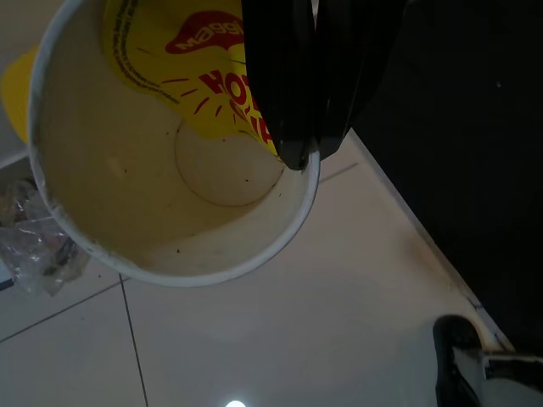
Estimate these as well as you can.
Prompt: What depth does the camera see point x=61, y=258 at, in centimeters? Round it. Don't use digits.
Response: sixty-two centimetres

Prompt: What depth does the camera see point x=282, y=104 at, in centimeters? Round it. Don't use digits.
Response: seven centimetres

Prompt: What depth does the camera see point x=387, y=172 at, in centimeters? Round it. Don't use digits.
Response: sixty-three centimetres

